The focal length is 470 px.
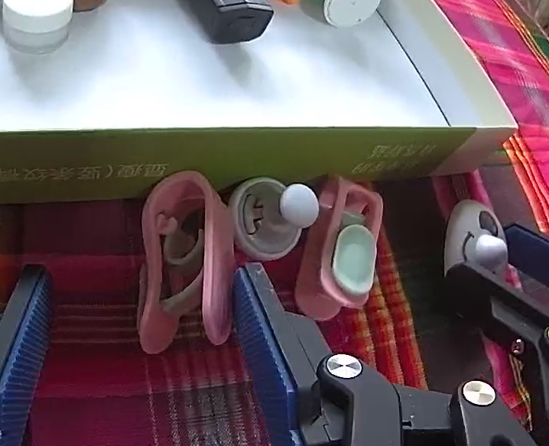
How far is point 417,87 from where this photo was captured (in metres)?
0.23

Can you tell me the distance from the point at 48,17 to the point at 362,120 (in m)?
0.14

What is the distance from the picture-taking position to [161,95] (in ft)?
0.54

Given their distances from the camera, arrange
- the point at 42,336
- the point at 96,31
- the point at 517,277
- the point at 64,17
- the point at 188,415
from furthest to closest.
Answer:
1. the point at 517,277
2. the point at 96,31
3. the point at 64,17
4. the point at 188,415
5. the point at 42,336

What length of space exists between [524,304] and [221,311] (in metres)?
0.10

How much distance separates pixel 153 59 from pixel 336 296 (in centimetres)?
11.3

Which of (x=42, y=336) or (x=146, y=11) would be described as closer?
(x=42, y=336)

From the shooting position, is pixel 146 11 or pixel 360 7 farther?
pixel 360 7

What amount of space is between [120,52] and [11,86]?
46 millimetres

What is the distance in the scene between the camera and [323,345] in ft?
0.31

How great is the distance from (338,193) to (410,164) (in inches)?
1.71

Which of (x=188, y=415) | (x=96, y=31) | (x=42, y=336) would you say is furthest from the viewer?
(x=96, y=31)

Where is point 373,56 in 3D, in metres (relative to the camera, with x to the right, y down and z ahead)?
(0.055, -0.082, 0.230)

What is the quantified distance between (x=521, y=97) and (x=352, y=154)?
0.691ft

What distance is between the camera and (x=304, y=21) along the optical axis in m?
0.22

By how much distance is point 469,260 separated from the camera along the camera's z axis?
0.16 m

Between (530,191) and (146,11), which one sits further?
(530,191)

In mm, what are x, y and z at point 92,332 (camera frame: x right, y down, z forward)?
(-48, 31, 120)

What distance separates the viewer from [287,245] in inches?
5.70

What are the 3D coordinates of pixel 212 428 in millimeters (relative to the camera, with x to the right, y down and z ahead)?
(-14, 57, 122)

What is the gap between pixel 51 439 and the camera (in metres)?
0.10

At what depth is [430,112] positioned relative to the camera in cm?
22.6

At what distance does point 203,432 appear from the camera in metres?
0.12
